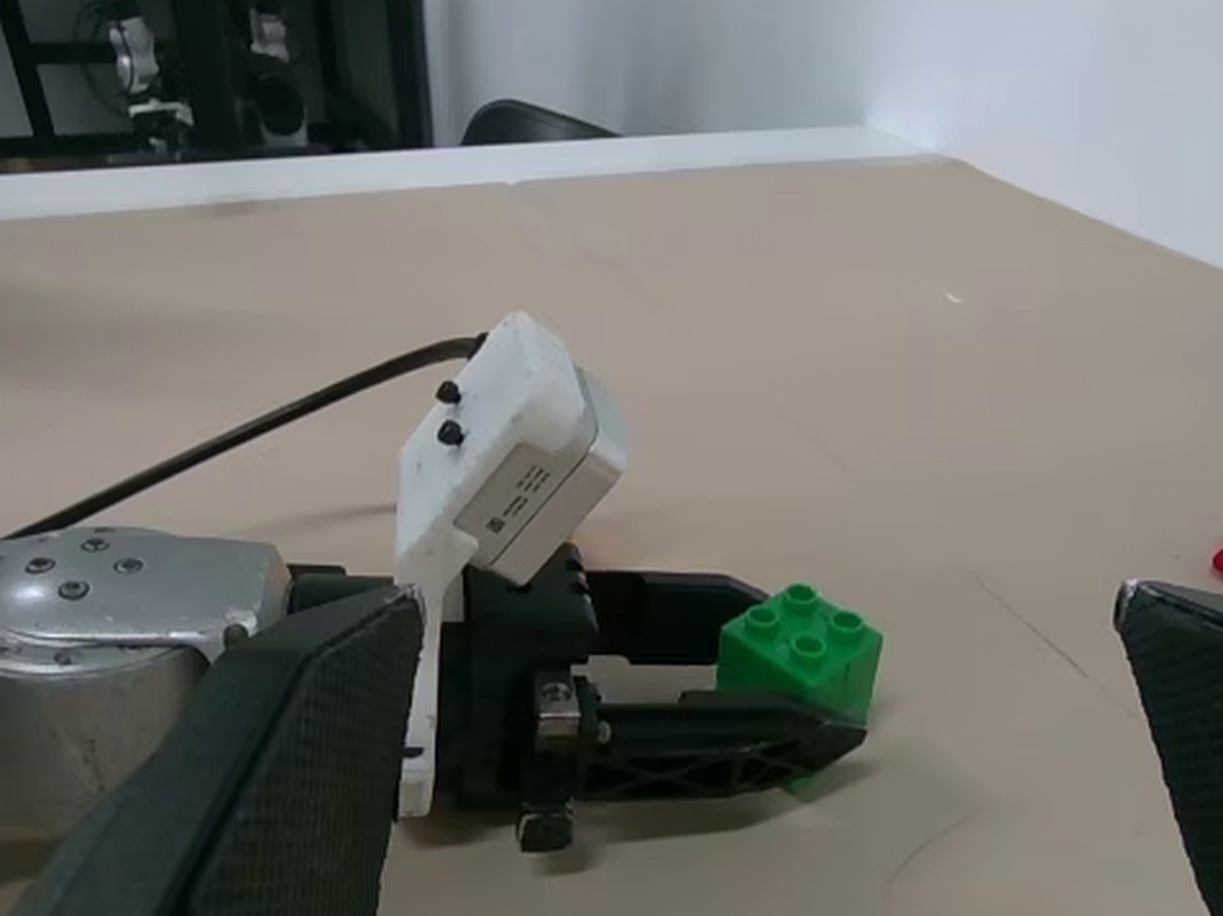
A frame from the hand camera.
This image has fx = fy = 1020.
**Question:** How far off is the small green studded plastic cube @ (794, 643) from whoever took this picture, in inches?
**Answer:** 9.7 inches

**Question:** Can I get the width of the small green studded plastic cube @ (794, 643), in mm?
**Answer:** 39 millimeters

